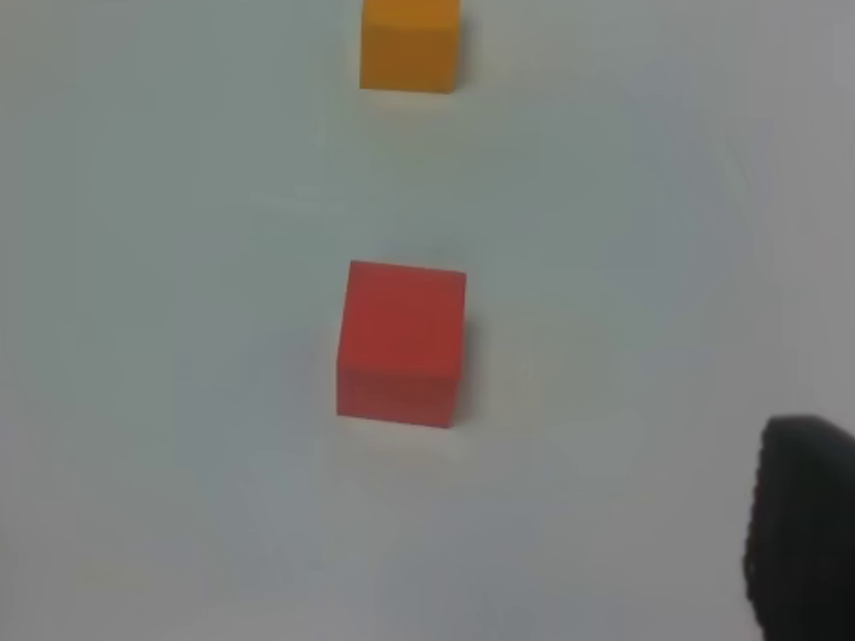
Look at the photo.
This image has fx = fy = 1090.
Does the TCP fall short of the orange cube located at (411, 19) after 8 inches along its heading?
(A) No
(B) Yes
B
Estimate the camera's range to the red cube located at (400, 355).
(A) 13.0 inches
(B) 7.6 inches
A
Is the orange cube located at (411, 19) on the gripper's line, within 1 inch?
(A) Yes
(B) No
B
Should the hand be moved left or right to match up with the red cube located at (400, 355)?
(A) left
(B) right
B
